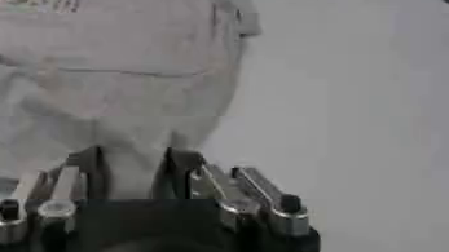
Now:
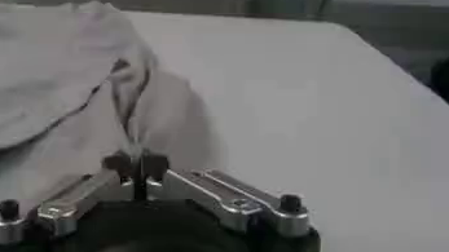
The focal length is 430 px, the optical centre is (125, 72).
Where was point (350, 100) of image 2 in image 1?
[377, 10]
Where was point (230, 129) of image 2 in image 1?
[277, 22]
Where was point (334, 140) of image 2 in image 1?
[361, 31]
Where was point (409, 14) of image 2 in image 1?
out of view
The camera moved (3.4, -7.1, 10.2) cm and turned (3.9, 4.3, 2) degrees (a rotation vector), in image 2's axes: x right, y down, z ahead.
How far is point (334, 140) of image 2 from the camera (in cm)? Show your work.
Same point in image 1: (361, 31)
Lens distortion: small
Corrected for the turn = (361, 31) rotated by (-3.9, -4.3, -2) degrees = (319, 54)
Parallax in y = 54 - 140 = -86 px
Pixels from centre = 54 - 72 = -18 px
Depth = (focal length · move down - pixels from centre · move ahead) / parallax = (430 · (-7.1) - (-18) · 10.2) / (-86) = (-3053 - (-183.6)) / (-86) = -2869.4 / (-86) = 33.4 cm
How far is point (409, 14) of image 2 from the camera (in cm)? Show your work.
Same point in image 1: out of view, so can't triangulate
Depth by eye ≈ 143.7 cm
